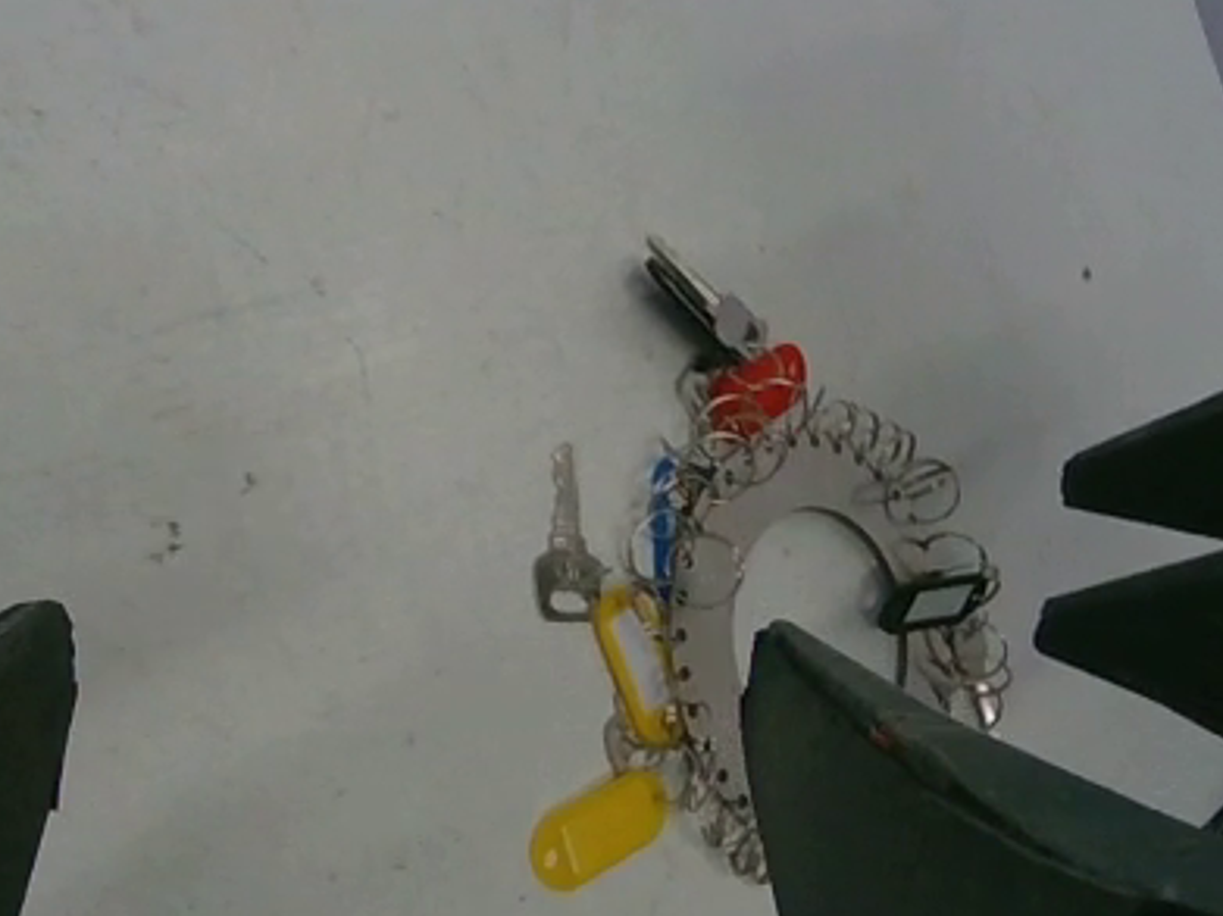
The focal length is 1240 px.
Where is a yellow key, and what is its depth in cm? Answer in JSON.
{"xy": [586, 836], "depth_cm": 34.5}
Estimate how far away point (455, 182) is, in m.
0.359
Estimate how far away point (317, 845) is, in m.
0.304
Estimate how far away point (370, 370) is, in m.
0.333
